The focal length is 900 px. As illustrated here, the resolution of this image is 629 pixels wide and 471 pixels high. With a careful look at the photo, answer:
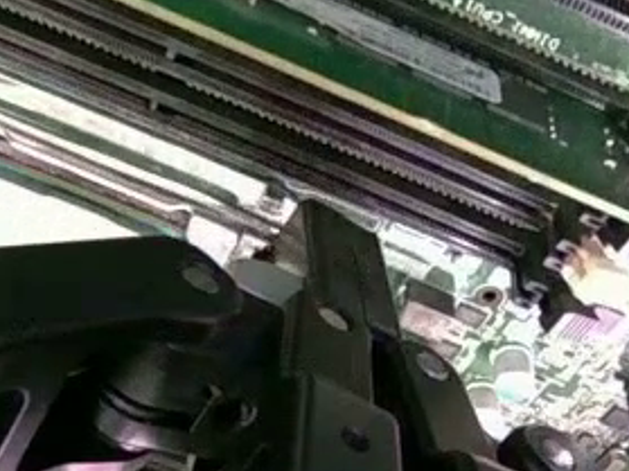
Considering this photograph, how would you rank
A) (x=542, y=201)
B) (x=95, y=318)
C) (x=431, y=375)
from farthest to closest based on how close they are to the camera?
(x=542, y=201)
(x=431, y=375)
(x=95, y=318)

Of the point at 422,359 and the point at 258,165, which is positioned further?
the point at 258,165

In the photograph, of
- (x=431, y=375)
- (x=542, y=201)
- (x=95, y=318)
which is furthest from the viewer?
(x=542, y=201)

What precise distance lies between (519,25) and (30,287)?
89 mm

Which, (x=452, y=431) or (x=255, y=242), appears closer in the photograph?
(x=452, y=431)

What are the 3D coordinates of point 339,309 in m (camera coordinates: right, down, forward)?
(0.003, 0.011, 0.127)

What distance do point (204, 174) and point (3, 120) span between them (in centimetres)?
3.8

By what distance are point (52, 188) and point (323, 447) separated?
0.099 metres

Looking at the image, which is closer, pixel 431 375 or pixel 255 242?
pixel 431 375

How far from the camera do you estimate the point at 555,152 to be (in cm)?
12.8

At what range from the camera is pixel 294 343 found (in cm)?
11.1

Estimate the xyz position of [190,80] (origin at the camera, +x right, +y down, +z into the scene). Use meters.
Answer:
(-0.021, -0.026, 0.153)

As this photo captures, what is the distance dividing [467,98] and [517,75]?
21 mm

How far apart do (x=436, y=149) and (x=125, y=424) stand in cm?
7.3

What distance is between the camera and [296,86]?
0.493ft

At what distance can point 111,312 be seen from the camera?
9.8 cm

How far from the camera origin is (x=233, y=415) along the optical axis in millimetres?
110

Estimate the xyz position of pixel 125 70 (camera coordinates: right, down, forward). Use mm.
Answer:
(-32, -28, 154)

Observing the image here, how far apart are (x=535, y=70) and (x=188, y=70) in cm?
5.6

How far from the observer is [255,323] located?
0.391ft

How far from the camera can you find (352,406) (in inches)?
3.88

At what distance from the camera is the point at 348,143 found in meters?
0.156

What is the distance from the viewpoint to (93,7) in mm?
145
